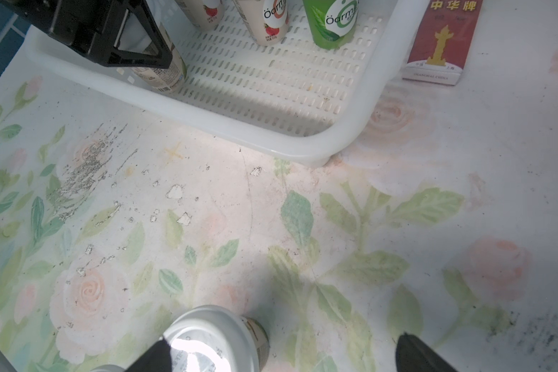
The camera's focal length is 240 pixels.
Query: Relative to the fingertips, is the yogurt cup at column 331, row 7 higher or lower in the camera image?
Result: The yogurt cup at column 331, row 7 is higher in the camera image.
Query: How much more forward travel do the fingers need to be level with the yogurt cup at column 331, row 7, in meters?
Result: 0.208 meters forward.
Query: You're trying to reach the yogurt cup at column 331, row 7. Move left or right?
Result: Easy: right.
